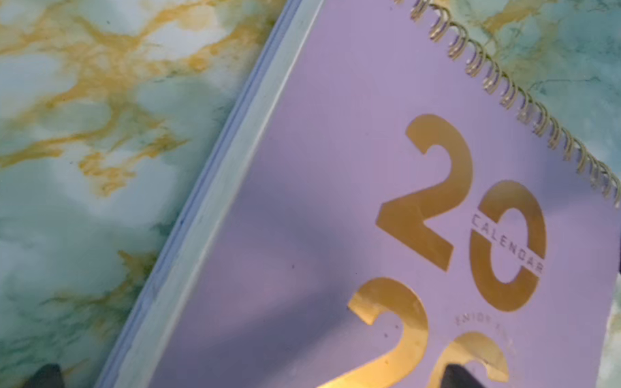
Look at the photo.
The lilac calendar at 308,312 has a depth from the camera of 116 millimetres.
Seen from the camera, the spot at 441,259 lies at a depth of 139 millimetres.
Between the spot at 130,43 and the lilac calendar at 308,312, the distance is 74 millimetres.
